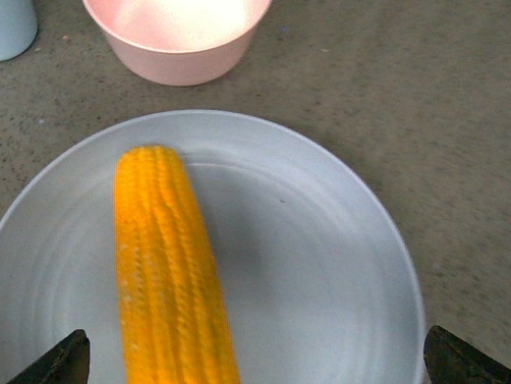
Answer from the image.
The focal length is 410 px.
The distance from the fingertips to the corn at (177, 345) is 8.0 centimetres.
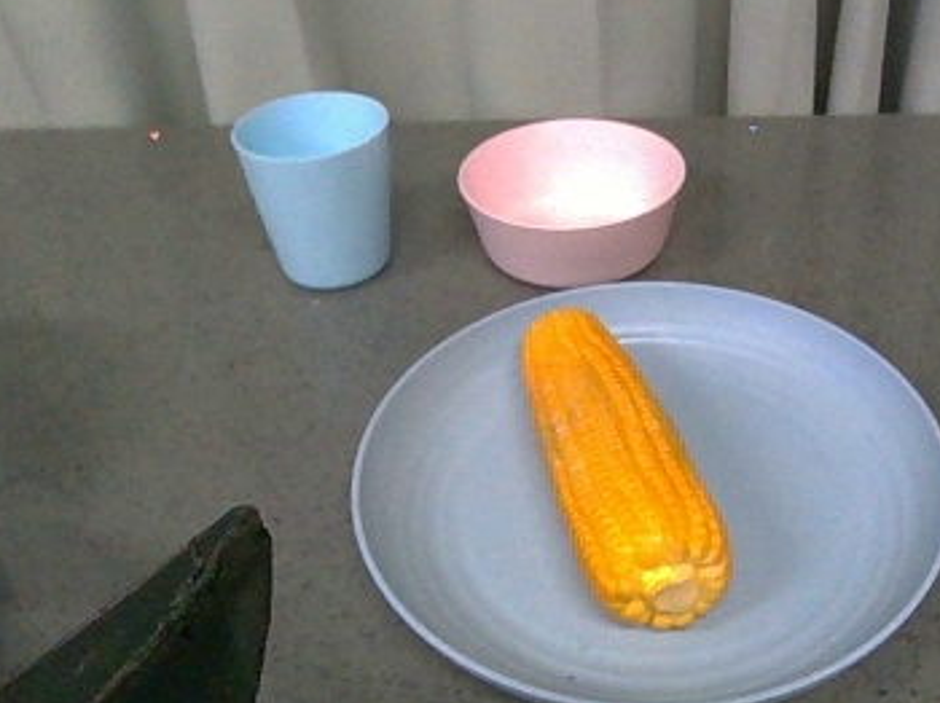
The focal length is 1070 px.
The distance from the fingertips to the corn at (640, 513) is 25.8 centimetres.
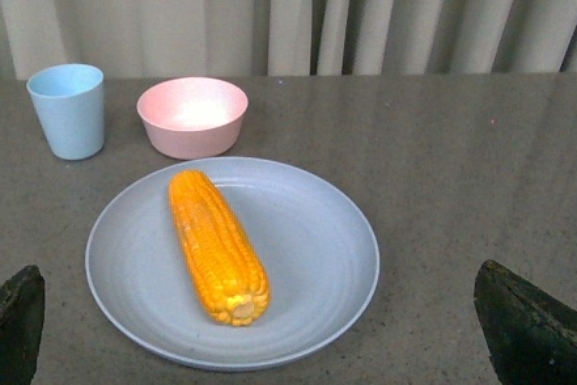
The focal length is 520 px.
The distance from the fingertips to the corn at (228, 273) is 25.7 centimetres.
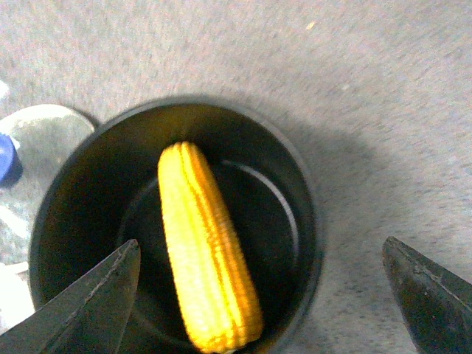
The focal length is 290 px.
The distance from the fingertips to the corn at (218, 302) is 9.2 centimetres.
